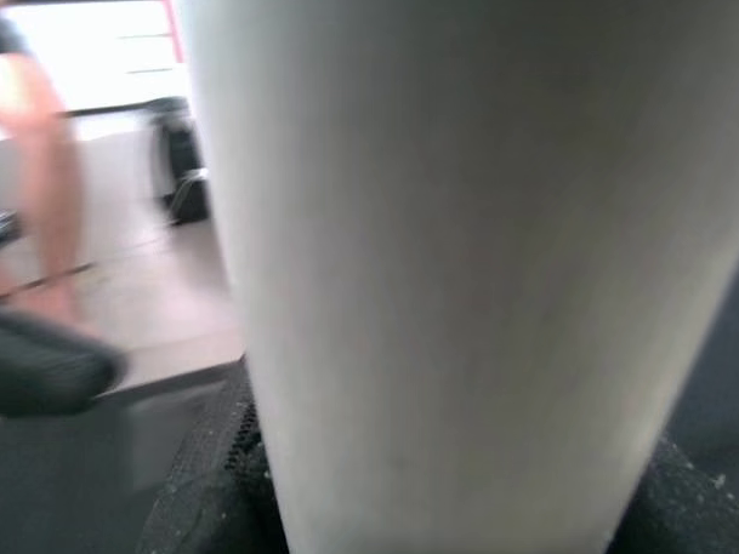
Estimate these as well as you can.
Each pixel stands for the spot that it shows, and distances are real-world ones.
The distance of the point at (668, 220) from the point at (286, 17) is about 35 mm.
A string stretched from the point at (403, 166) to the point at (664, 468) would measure 55 mm.
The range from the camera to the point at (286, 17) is 37 mm.
